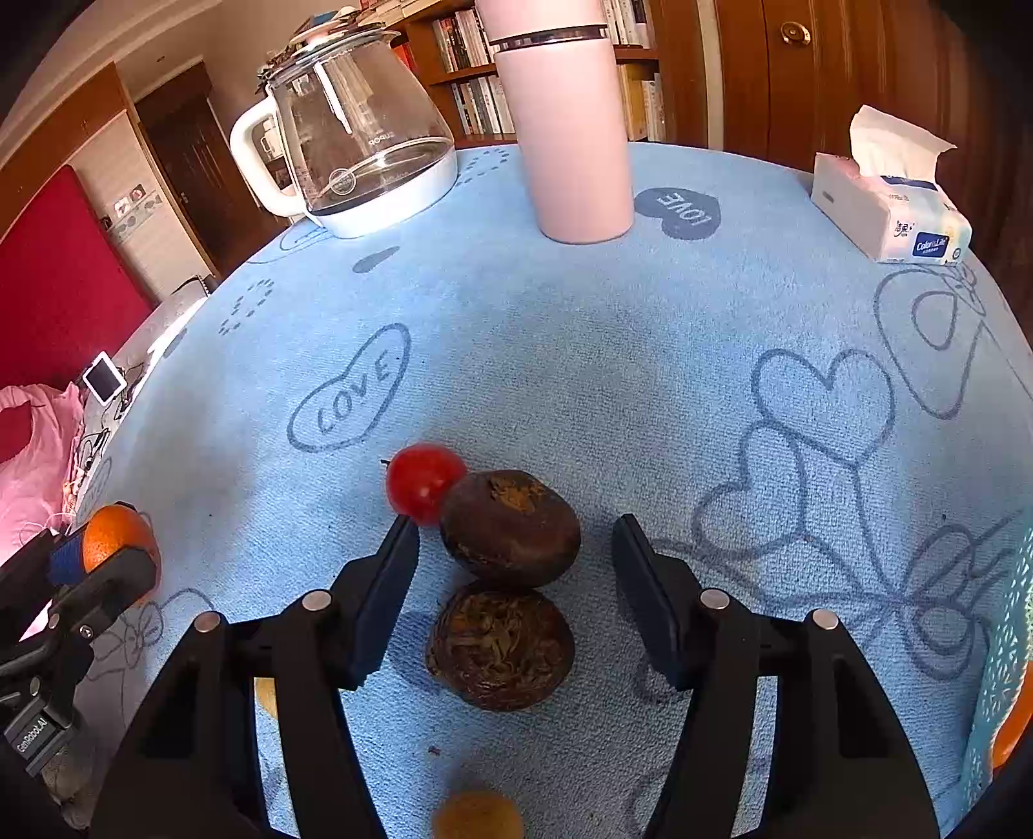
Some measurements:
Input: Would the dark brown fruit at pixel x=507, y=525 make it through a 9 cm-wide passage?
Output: Yes.
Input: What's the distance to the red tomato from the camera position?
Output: Approx. 12.7 cm.
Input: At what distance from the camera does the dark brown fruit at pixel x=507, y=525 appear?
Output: Approx. 10.3 cm.
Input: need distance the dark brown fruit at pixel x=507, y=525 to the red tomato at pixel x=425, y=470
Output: Approx. 3.8 cm.
